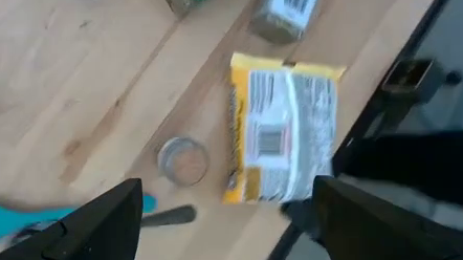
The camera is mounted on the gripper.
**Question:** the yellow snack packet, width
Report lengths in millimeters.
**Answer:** around 104 millimetres

